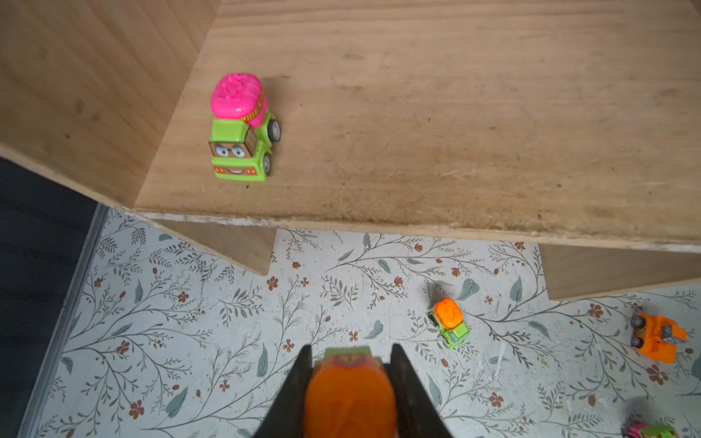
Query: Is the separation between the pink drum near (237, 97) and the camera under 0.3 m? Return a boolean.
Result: true
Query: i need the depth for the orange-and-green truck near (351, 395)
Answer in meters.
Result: about 0.065 m
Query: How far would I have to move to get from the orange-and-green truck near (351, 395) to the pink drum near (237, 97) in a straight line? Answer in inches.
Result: about 5.3 in
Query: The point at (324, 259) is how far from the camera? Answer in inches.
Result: about 13.8 in
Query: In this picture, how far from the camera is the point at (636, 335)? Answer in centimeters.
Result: about 28.7 cm
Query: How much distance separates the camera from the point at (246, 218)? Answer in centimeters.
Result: about 14.6 cm
